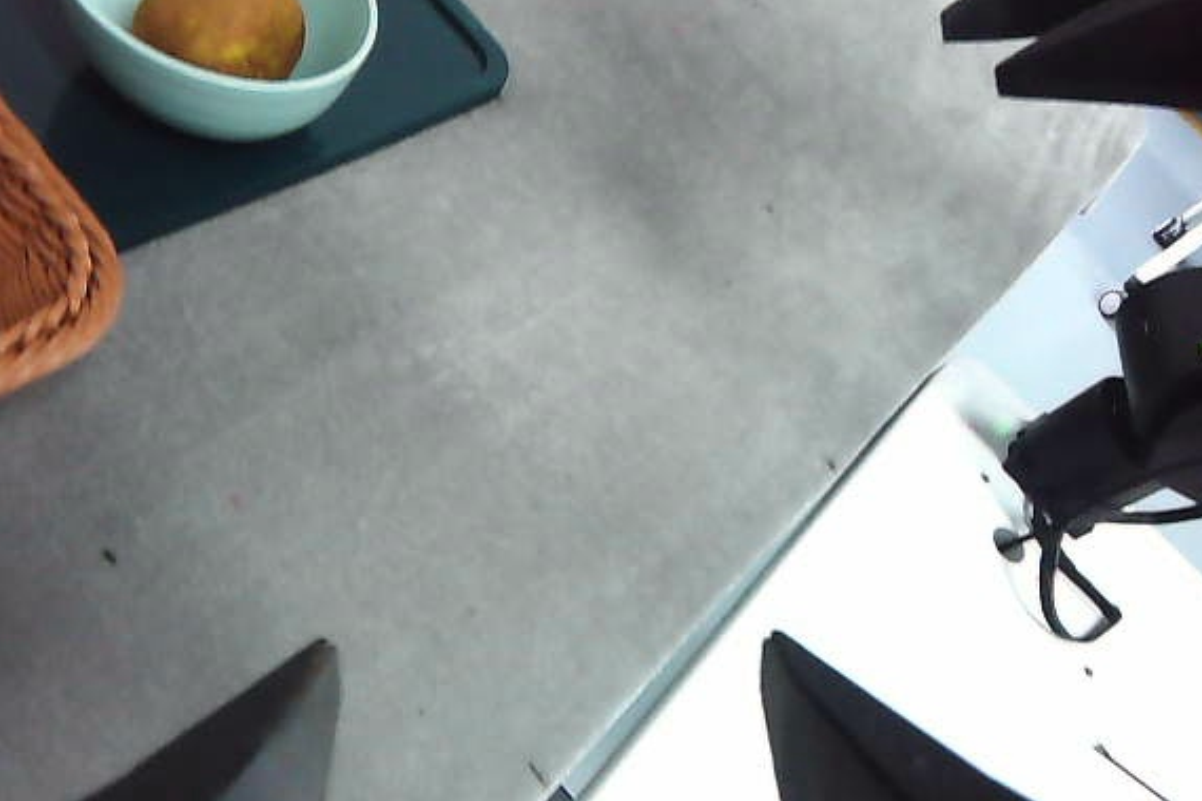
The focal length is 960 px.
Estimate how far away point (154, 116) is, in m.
0.372
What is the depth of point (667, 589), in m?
0.393
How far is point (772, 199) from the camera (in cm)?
55.3
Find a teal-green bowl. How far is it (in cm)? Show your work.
Location: (222, 112)
Opposite edges: (79, 34), (376, 34)
Size in pixels = 376 - 79 = 297 px
Real size ≈ 10.8 cm
Depth = focal length × real size / size in pixels = 960 × 10.8 / 297 = 34.9 cm
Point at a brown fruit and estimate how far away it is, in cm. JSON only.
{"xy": [222, 13], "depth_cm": 37.2}
